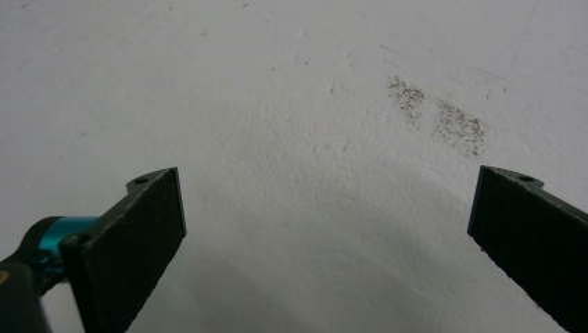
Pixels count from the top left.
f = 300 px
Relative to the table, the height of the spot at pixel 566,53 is 0.000 m.
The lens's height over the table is 0.118 m.
